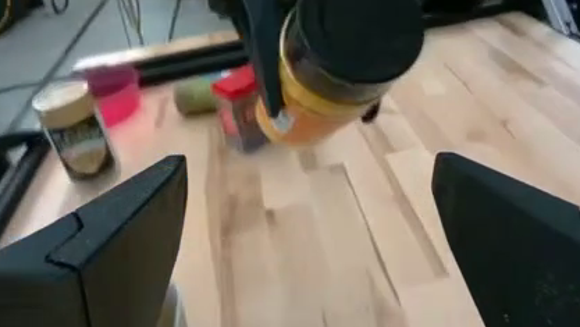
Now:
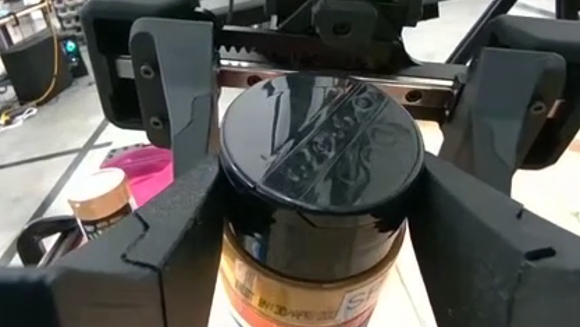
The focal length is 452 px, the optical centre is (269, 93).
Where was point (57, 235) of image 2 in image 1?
[23, 149]
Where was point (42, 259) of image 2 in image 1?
[7, 173]
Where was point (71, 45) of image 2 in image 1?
out of view
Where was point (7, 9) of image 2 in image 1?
out of view
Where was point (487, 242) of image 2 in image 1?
on the gripper
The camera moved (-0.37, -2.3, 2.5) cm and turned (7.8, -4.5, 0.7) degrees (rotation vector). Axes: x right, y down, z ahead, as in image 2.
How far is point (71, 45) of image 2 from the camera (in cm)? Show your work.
Match in image 1: out of view, so can't triangulate
Depth ≈ 434.6 cm
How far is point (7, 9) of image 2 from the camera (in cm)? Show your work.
Match in image 1: out of view, so can't triangulate
Depth ≈ 423.5 cm
